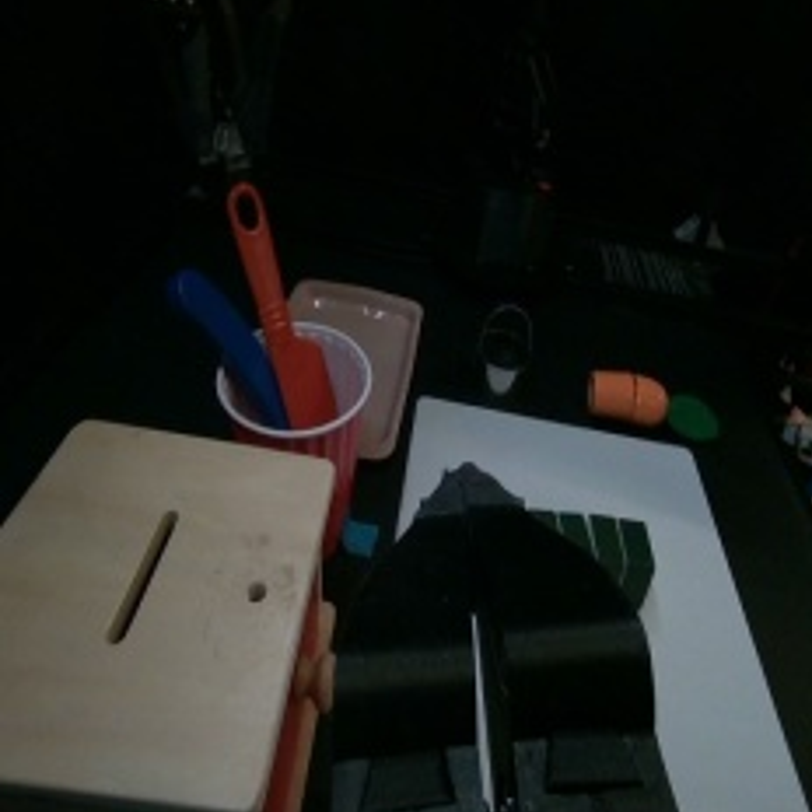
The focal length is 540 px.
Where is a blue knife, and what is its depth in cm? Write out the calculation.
Position in the image: (208, 323)
Opposite edges: (223, 357), (253, 334)
Apparent size = sqrt((253 - 223)**2 + (357 - 334)**2) = 38 px
Real size ~ 2.6 cm
Depth = focal length * real size / apparent size = 540 * 2.6 / 38 = 36.9 cm
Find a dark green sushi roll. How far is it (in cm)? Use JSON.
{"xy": [607, 544], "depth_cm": 41.4}
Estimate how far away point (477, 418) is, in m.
0.56
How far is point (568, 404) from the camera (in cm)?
59.4
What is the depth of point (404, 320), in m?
0.66
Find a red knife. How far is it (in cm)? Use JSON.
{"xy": [260, 281], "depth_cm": 39.4}
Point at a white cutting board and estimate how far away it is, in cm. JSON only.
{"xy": [719, 677], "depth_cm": 40.4}
